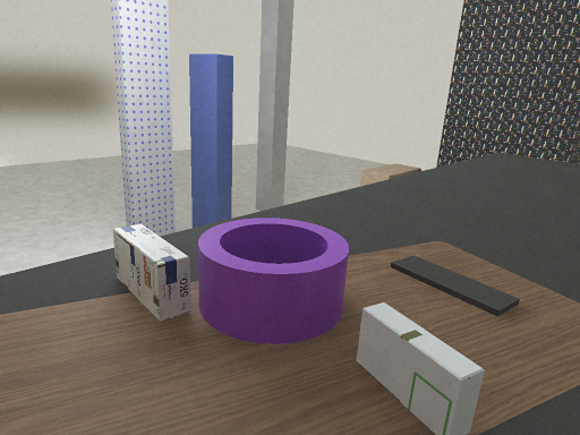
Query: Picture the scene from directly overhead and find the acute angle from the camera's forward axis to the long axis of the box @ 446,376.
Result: 31 deg
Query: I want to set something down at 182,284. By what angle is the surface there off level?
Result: 90 deg
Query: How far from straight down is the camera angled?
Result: 72 deg
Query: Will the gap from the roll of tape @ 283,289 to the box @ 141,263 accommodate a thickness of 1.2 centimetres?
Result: no
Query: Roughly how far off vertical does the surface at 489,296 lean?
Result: 90 deg
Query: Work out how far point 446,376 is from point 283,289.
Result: 10.0 centimetres
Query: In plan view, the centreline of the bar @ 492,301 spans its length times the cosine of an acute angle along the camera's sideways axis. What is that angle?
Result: 52 deg
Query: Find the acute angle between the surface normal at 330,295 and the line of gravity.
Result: 90 deg
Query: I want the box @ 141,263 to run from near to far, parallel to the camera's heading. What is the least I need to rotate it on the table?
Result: 42 deg
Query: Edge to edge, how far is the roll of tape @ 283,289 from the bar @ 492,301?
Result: 7.5 centimetres
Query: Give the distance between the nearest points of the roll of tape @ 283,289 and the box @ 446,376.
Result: 3.3 centimetres
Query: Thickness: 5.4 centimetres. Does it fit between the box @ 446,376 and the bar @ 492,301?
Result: yes
